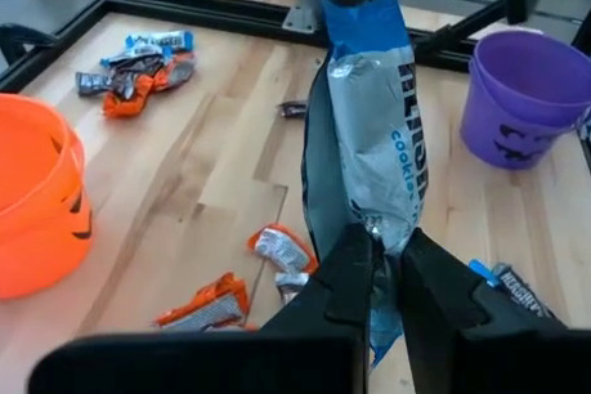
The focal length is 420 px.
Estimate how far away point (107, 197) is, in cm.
42.6
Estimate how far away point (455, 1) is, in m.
2.265
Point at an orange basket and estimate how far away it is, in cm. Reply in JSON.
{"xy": [43, 227], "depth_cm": 30.7}
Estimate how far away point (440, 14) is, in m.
0.743
